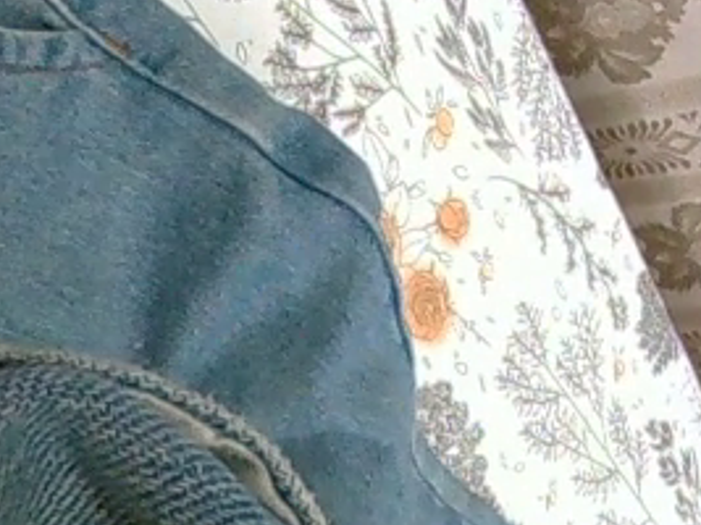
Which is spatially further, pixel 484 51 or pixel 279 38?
pixel 484 51

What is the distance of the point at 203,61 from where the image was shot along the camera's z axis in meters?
0.267

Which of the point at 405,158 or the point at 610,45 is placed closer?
the point at 405,158

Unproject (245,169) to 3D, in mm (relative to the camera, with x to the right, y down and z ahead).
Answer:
(-28, -24, 269)

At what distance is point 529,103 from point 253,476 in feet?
1.308

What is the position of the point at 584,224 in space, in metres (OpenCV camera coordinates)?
(0.108, -0.017, 0.492)

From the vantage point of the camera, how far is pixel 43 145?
240 millimetres

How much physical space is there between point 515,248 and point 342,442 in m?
0.182

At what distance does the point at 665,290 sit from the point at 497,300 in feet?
0.546

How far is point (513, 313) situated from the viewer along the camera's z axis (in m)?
0.447

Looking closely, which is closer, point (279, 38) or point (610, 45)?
point (279, 38)

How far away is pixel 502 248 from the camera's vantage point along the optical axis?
0.444m

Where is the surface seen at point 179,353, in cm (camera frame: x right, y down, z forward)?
(-4.7, 2.5, 27.5)

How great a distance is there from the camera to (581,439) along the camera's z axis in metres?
0.483

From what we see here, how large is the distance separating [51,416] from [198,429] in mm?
12

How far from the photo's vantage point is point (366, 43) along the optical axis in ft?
1.260

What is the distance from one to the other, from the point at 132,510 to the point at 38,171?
0.566 feet

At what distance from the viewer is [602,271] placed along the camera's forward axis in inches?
19.78

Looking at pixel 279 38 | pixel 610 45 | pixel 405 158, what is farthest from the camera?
pixel 610 45

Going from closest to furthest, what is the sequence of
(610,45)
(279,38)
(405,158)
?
(279,38), (405,158), (610,45)

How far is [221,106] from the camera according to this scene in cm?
26.6

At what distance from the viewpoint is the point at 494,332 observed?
436mm

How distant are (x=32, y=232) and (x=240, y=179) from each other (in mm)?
58
